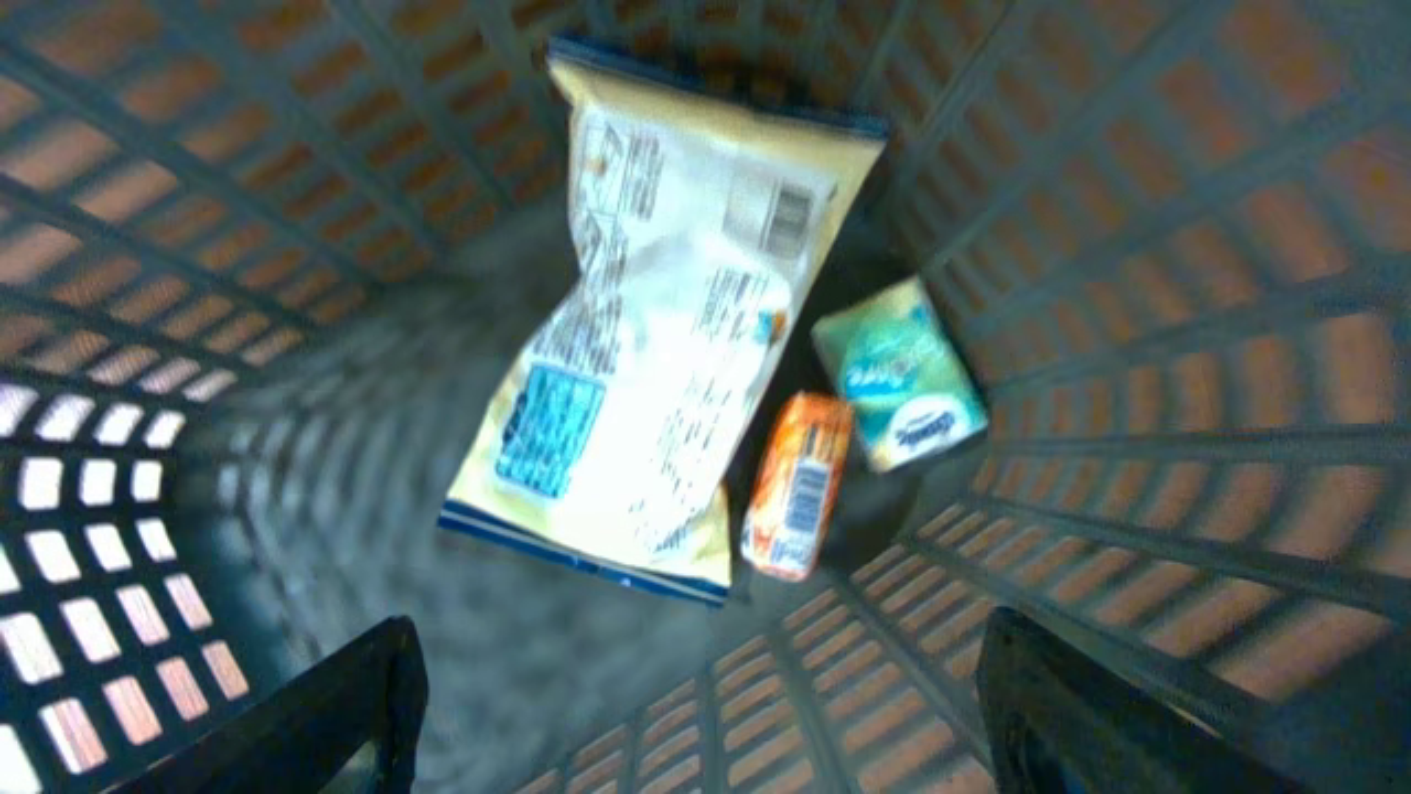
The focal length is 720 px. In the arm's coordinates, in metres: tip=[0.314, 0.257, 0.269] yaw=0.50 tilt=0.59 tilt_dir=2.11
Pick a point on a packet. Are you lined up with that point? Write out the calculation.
Packet: at (713, 184)
Spot straight below the gripper: (715, 541)
Offset right in the image: about -0.002 m
Offset up in the image: about 0.140 m
Image right, in the arm's axes = (cos(yaw), sin(yaw)) = (cos(0.50), sin(0.50)) = (0.878, 0.479)
Image up, in the arm's axes = (-sin(yaw), cos(yaw)) = (-0.479, 0.878)
Move = offset right * image right + offset up * image up = -0.002 * (0.878, 0.479) + 0.140 * (-0.479, 0.878) = (-0.069, 0.122) m
New position = tip + move = (0.314, 0.257) + (-0.069, 0.122) = (0.245, 0.379) m
Length of the move = sqrt((-0.069)^2 + 0.122^2) = 0.140 m
Lined up (within 0.02 m)? 0.140 >= 0.02, so no
